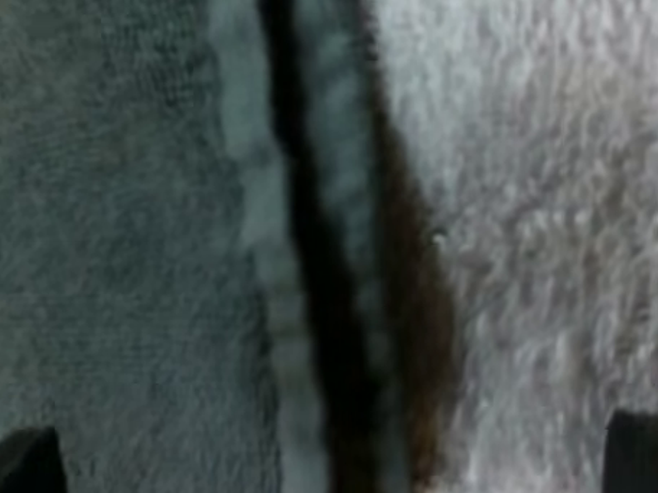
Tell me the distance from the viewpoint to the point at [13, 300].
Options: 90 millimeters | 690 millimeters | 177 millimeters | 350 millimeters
177 millimeters
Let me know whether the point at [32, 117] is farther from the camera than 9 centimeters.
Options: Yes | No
Yes
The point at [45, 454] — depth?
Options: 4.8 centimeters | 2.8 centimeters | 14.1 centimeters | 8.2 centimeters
8.2 centimeters
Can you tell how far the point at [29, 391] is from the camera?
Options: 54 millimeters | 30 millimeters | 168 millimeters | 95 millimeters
168 millimeters
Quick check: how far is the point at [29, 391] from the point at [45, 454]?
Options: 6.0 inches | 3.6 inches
3.6 inches
